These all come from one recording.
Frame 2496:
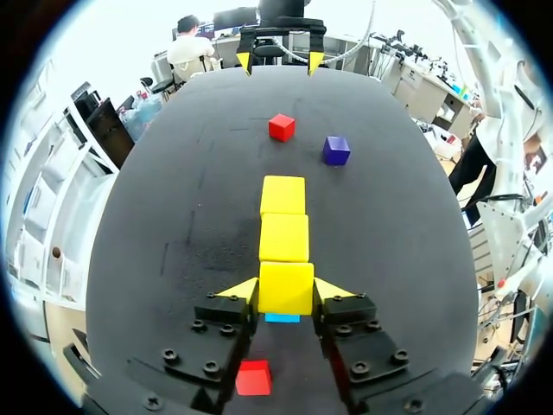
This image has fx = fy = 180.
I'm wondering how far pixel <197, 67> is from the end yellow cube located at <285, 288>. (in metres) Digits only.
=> 2.073
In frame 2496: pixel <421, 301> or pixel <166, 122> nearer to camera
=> pixel <421, 301>
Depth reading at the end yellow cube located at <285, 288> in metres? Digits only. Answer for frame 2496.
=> 0.092
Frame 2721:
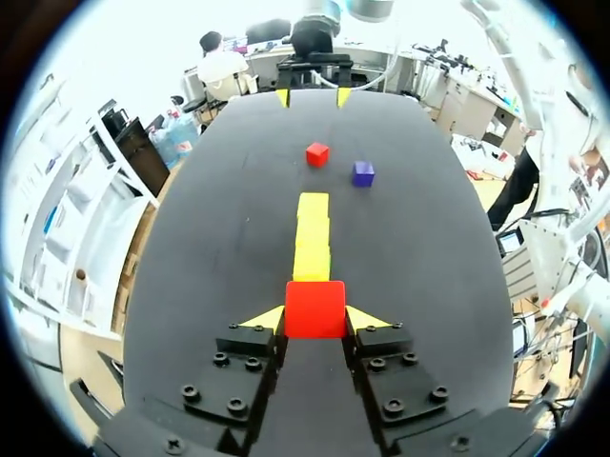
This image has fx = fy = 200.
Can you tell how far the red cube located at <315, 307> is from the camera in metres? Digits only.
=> 0.098
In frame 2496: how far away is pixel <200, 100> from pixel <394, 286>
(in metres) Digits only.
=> 0.534
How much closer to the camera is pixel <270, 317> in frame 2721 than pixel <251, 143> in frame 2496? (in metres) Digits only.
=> 0.185
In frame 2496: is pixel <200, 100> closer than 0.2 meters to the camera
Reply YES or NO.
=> NO
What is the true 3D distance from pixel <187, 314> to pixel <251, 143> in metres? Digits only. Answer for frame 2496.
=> 0.259
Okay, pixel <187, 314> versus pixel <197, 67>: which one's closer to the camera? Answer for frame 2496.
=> pixel <187, 314>
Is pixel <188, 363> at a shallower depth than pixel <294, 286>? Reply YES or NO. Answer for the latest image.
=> NO
